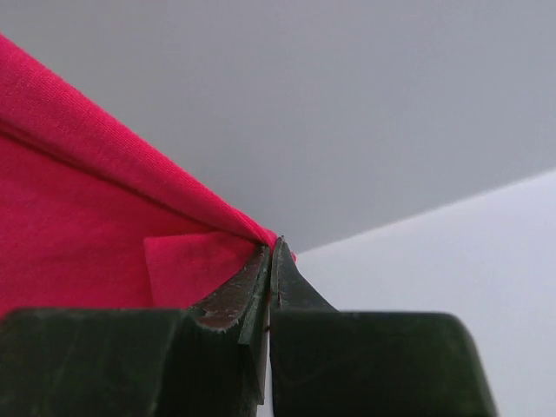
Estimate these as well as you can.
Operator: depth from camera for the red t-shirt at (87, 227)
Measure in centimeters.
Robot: about 15.5cm
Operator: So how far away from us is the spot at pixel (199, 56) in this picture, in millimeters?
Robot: about 418mm
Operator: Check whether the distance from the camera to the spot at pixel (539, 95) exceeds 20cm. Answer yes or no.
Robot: yes
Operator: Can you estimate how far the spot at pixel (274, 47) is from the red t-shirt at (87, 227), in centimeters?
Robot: about 31.9cm
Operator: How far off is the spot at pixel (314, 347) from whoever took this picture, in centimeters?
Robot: about 3.2cm
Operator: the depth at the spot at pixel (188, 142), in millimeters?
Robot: about 525mm
